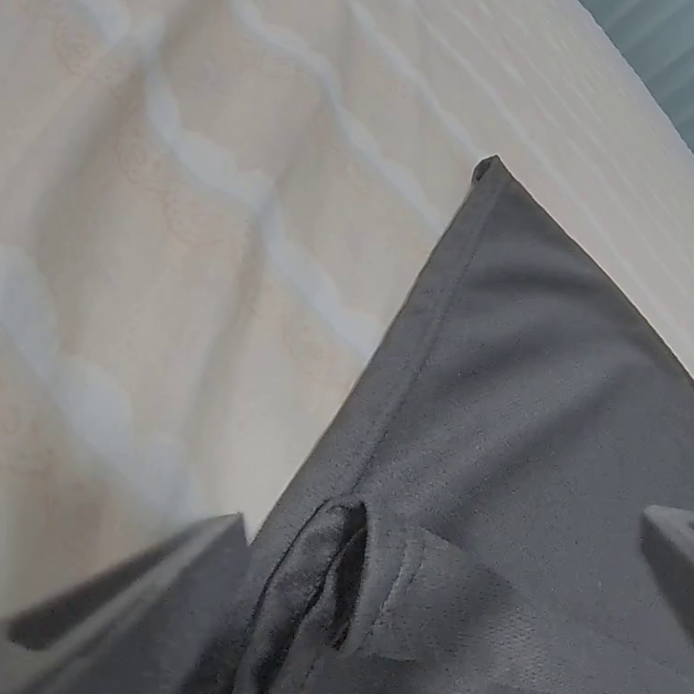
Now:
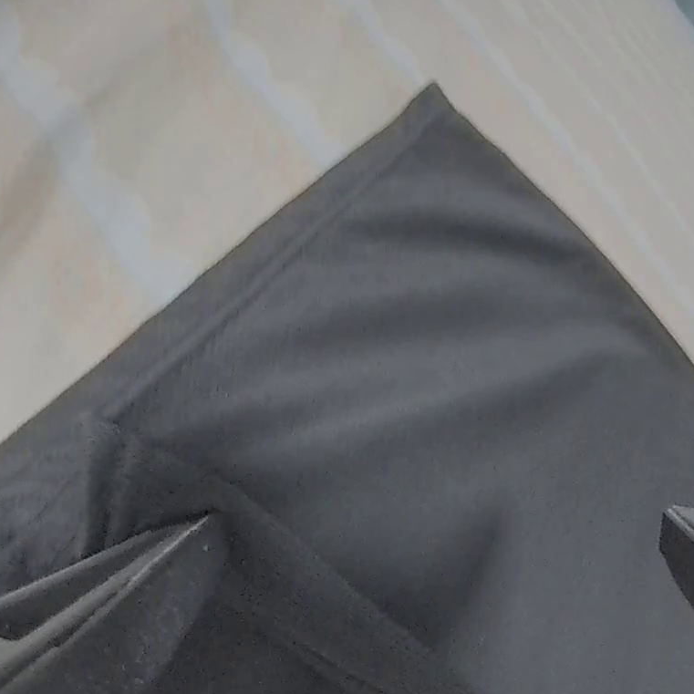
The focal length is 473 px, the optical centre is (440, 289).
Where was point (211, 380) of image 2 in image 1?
[418, 414]
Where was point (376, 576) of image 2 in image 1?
[538, 544]
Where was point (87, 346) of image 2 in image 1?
[323, 399]
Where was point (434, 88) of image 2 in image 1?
[496, 160]
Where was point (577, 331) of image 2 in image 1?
[610, 350]
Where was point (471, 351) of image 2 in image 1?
[555, 372]
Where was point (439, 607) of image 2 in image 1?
[573, 563]
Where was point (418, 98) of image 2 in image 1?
[482, 169]
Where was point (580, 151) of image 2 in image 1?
[581, 200]
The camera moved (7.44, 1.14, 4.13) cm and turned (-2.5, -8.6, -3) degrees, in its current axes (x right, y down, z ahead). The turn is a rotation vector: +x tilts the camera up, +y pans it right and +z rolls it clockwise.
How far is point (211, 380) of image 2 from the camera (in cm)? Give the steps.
In image 1: (418, 414)
Lens distortion: too large to triangulate
Depth by eye ≈ 11.6 cm
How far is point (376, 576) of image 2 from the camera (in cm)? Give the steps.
In image 1: (538, 544)
Lens distortion: too large to triangulate
Depth by eye ≈ 12.0 cm
